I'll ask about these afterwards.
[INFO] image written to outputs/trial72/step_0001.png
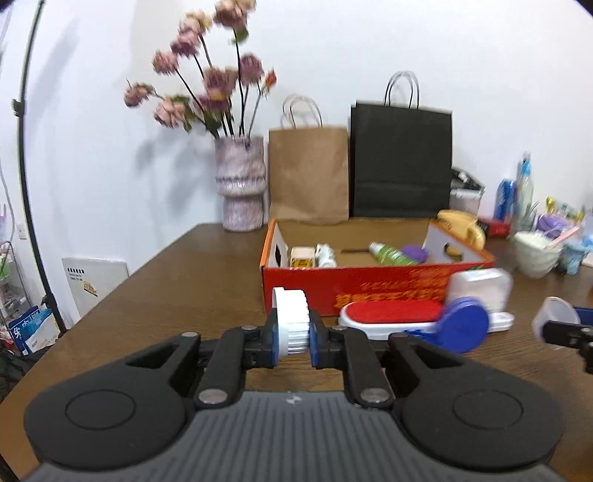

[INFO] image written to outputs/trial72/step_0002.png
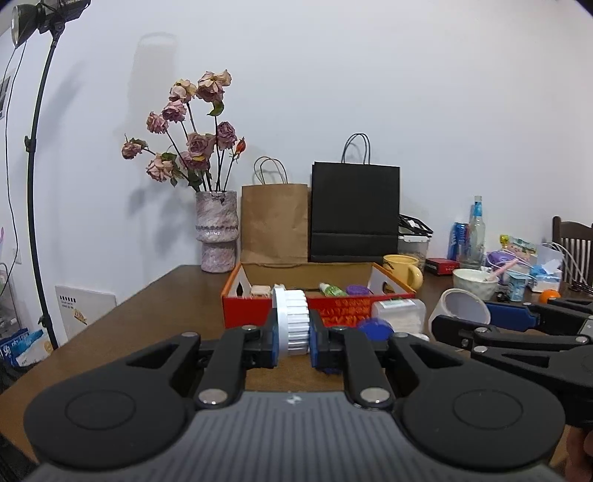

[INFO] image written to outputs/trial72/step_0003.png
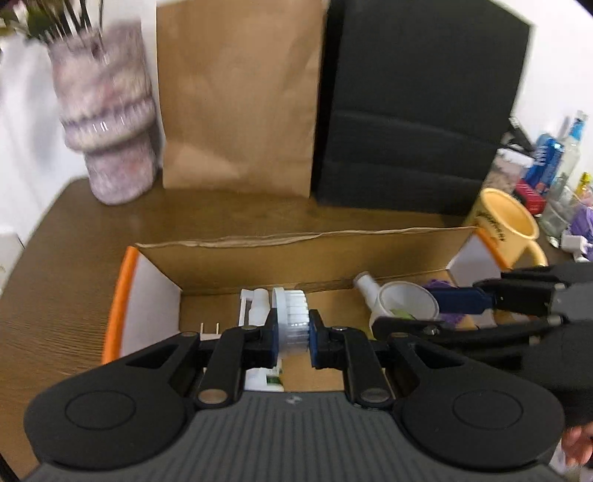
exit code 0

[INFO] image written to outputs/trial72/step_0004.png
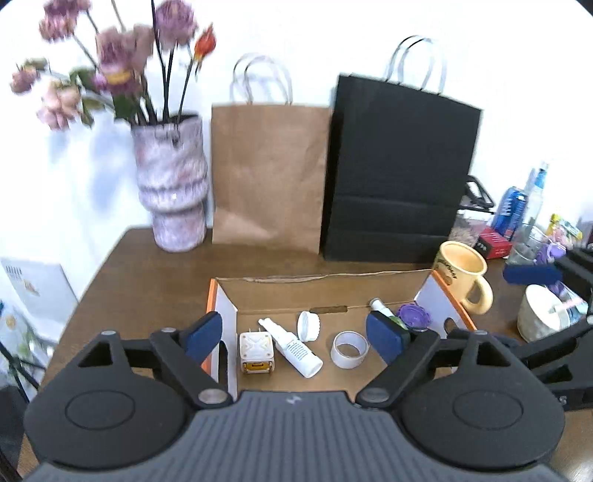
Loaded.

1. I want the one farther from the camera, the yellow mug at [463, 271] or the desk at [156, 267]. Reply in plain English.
It would be the desk.
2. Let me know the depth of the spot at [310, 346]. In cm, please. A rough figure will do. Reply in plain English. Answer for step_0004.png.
Roughly 35 centimeters from the viewpoint.
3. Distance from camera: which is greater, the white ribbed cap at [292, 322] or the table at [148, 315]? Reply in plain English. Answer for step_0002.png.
That's the table.
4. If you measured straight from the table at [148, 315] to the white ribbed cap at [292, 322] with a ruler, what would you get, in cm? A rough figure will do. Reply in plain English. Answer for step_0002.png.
46 centimeters
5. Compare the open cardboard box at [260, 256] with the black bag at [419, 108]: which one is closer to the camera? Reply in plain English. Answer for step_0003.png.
The open cardboard box, it seems.
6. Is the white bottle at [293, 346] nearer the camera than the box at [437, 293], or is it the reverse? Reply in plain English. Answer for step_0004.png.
The nearer one is the white bottle.
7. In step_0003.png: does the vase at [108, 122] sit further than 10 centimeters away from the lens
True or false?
True
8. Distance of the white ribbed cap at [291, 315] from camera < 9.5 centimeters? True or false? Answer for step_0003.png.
False
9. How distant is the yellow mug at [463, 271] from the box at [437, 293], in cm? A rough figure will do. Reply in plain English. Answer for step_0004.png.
It comes to 7 centimeters.
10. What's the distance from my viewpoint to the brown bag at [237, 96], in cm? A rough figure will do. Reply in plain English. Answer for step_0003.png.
I'd estimate 28 centimeters.
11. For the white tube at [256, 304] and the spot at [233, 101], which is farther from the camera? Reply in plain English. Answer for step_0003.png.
The spot at [233, 101] is the more distant one.
